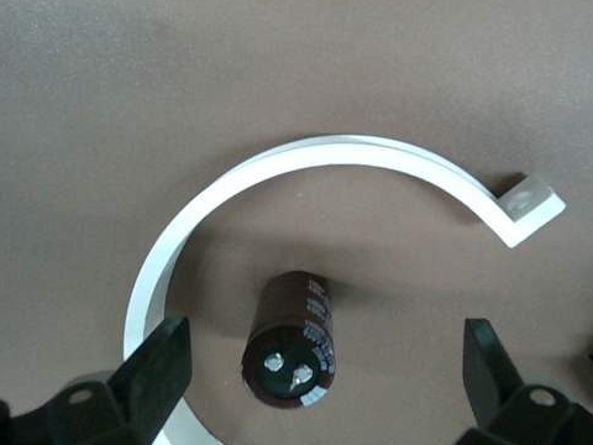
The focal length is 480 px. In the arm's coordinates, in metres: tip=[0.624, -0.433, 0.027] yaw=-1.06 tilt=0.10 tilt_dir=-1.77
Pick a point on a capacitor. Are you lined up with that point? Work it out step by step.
Capacitor: at (292, 341)
Going straight down, the gripper lands at: (327, 348)
Offset right in the picture ≈ -0.011 m
Offset up in the picture ≈ 0.011 m
Picture right, in the arm's axes = (cos(yaw), sin(yaw)) = (cos(-1.06), sin(-1.06)) = (0.489, -0.872)
Picture up, in the arm's axes = (-sin(yaw), cos(yaw)) = (0.872, 0.489)
Move = offset right * picture right + offset up * picture up = -0.011 * (0.489, -0.872) + 0.011 * (0.872, 0.489) = (0.004, 0.015) m
Target = tip + move = (0.624, -0.433) + (0.004, 0.015) = (0.628, -0.418) m
Length of the move = sqrt(0.004^2 + 0.015^2) = 0.016 m
Lined up (within 0.02 m)? 0.016 < 0.02, so yes
